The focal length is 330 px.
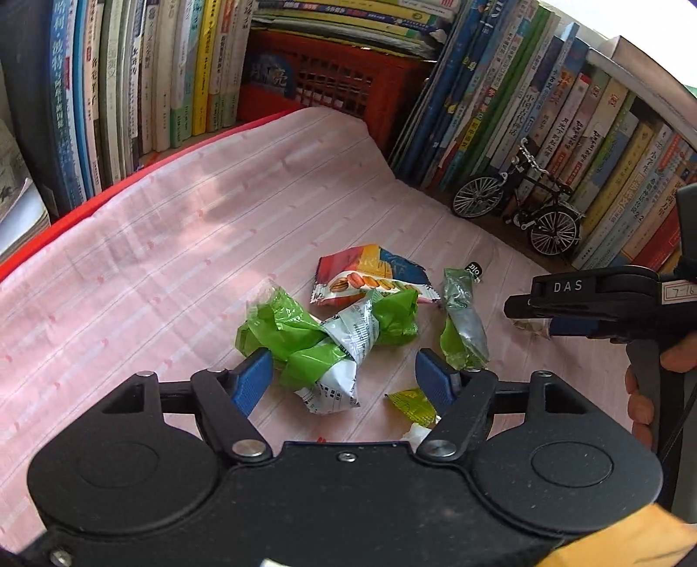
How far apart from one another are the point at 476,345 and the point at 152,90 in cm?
37.9

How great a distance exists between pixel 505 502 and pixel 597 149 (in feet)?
1.231

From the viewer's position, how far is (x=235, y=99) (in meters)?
0.362

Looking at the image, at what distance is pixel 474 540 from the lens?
3.5cm

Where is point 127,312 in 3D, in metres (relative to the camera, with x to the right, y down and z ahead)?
(-0.148, 0.025, 0.184)

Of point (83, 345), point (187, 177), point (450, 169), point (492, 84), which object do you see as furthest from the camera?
point (450, 169)

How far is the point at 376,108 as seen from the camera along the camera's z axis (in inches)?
12.61

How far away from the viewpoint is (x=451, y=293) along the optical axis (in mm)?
224

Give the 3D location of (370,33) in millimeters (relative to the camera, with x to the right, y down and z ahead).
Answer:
(24, -246, 265)

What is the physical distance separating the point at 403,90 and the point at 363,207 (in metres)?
0.137

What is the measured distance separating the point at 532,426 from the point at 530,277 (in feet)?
0.947

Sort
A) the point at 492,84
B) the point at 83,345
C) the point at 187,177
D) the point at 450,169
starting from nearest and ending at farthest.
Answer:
the point at 83,345 < the point at 187,177 < the point at 492,84 < the point at 450,169

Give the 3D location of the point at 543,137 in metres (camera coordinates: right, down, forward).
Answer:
(0.218, -0.152, 0.288)

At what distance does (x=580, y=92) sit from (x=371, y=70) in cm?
22.4

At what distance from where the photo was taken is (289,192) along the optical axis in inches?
11.69

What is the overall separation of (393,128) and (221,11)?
248mm

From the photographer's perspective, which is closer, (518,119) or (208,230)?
(208,230)

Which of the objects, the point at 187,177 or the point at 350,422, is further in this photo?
the point at 187,177

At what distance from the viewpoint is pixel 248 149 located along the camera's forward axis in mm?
268

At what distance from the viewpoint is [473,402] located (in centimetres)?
7.9

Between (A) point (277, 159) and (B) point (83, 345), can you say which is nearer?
(B) point (83, 345)

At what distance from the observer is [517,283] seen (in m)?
0.292

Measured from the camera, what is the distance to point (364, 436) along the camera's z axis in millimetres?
172
